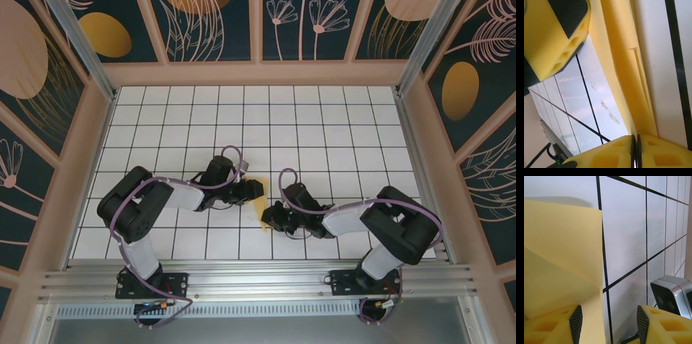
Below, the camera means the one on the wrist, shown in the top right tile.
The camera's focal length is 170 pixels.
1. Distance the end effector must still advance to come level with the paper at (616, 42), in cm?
about 1.6 centimetres
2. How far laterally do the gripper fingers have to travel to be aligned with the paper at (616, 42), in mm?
left: 10 millimetres
